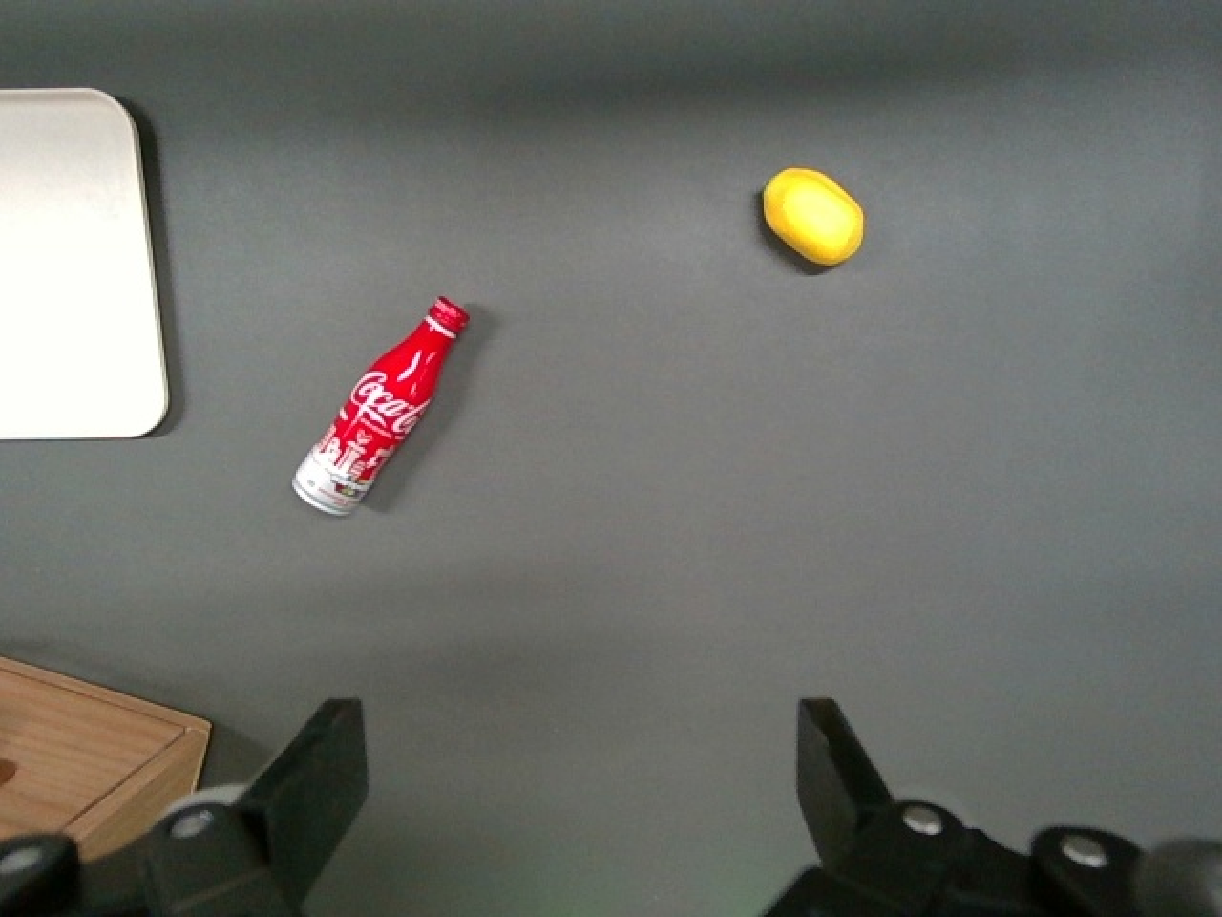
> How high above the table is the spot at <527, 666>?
It's 0.0 cm up.
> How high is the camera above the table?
It's 59.4 cm up.
